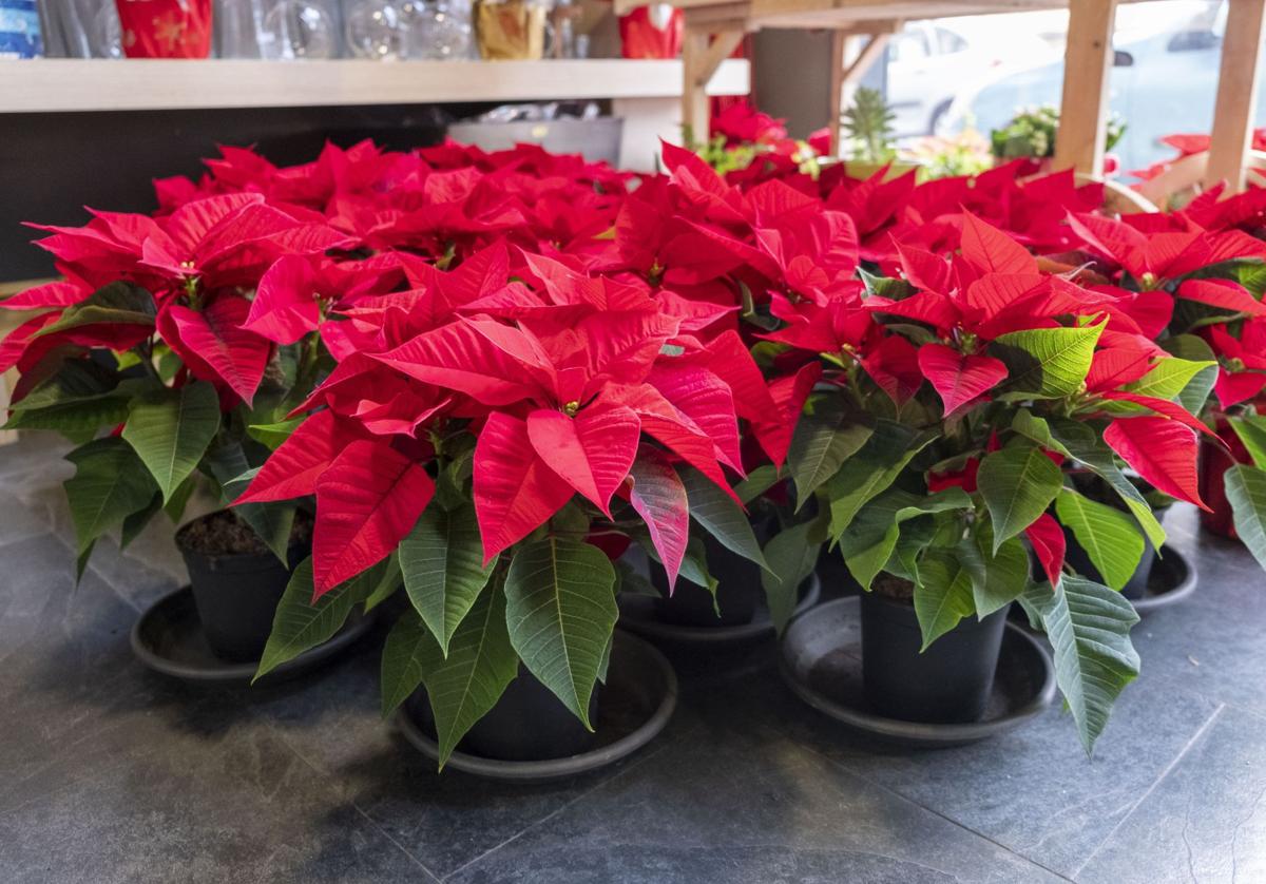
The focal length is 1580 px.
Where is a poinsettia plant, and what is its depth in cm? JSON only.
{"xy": [505, 475], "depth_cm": 90.5}
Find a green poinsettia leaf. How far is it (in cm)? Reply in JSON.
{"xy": [561, 616], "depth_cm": 97.5}
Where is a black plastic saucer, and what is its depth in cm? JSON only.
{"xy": [615, 719], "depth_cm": 117.5}
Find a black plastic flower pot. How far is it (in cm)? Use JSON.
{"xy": [521, 725], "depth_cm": 109.6}
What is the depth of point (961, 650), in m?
1.126
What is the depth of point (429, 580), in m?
0.952
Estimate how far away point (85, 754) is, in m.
1.173
